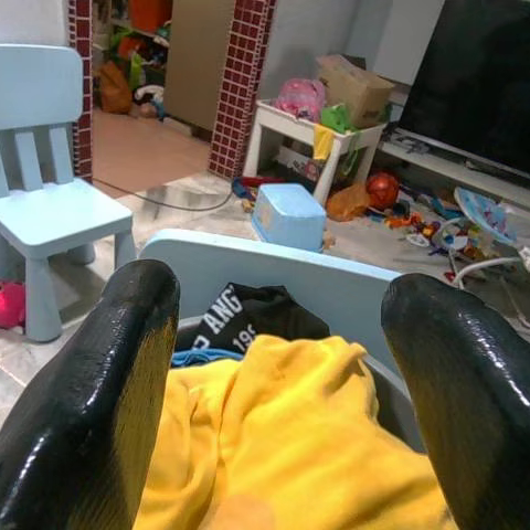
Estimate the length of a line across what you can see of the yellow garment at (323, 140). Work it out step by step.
Physical size ≈ 13.7 cm
Endpoints: (323, 126), (323, 160)
Size in the image = 160 − 126 = 34 px
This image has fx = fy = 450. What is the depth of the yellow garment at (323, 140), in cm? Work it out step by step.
Distance = focal length × physical size ÷ size in the image = 450 × 13.7 ÷ 34 = 181.3 cm
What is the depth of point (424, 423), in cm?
8.5
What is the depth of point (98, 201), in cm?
121.1
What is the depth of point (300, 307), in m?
0.490
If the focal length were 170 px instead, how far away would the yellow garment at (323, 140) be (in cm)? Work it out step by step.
Distance = focal length × physical size ÷ size in the image = 170 × 13.7 ÷ 34 = 68.5 cm
